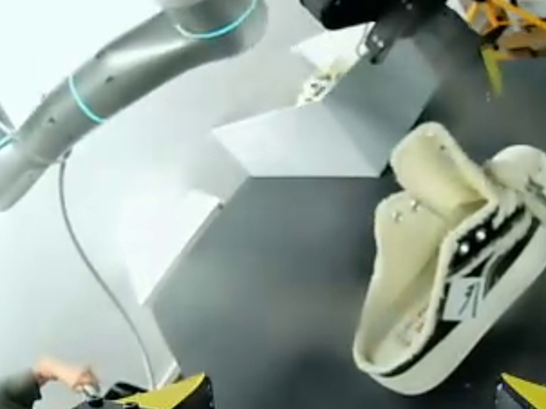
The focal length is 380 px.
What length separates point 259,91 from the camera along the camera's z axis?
5.839 ft

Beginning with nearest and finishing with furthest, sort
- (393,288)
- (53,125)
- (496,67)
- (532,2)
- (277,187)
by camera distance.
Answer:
(496,67) → (393,288) → (53,125) → (277,187) → (532,2)

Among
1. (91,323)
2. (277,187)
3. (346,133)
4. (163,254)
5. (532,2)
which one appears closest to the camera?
(346,133)

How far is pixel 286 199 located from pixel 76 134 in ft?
1.24

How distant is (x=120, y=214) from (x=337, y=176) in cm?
122.4

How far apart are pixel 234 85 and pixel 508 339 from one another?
164.9 centimetres

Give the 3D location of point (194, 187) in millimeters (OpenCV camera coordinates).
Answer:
(-354, -81, 1693)

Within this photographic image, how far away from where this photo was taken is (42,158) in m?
0.37

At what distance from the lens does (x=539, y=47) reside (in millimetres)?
1563

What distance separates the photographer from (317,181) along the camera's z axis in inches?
24.79

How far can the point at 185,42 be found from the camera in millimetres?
347

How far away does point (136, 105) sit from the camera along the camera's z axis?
151.6cm

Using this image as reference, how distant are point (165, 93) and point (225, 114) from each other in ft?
0.98

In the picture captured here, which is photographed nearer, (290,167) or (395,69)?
(395,69)

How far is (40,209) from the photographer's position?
1.39 metres

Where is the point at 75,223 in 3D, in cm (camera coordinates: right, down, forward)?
(-84.5, 5.4, 146.4)

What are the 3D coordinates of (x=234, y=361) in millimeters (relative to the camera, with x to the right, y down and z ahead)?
(-57, 201, 472)

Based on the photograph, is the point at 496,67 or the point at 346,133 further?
the point at 346,133

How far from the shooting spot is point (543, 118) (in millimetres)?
370

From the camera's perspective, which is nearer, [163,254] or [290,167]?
[290,167]

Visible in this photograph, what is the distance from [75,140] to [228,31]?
0.20 metres

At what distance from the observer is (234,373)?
455mm

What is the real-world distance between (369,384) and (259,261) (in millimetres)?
306
